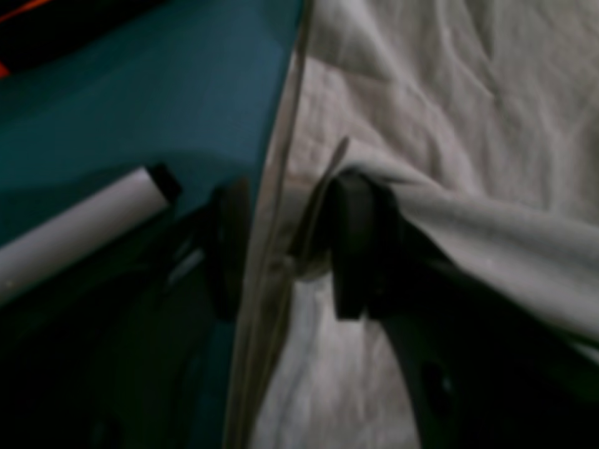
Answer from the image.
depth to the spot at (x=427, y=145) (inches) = 5.8
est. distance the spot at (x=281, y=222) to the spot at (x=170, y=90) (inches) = 2.8
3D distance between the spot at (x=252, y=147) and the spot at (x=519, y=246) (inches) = 4.8
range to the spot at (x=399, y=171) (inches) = 5.5
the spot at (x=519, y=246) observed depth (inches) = 5.7
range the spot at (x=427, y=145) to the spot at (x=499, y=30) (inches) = 2.7
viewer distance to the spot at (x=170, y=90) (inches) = 5.4
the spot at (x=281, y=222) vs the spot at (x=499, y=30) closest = spot at (x=281, y=222)
